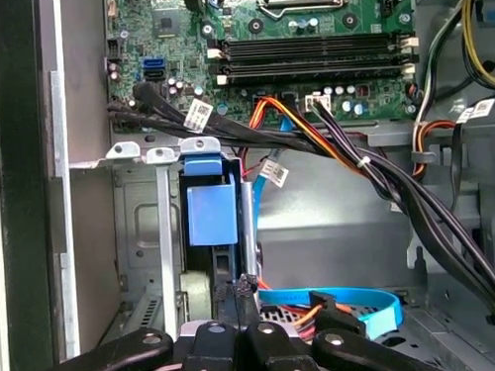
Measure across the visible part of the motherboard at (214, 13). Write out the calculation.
Real size ≈ 24.5 cm
Endpoints: (105, 13), (413, 13)
Size in pixels = 413 − 105 = 308 px
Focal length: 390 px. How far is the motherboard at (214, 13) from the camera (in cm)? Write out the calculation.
Distance from the camera = focal length × real size ÷ size in pixels = 390 × 24.5 ÷ 308 = 31.0 cm
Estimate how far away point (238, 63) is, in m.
0.306
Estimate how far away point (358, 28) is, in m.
0.309
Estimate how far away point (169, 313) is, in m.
0.175
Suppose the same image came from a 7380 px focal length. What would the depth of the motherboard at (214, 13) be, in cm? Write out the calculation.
Distance from the camera = focal length × real size ÷ size in pixels = 7380 × 24.5 ÷ 308 = 587.0 cm
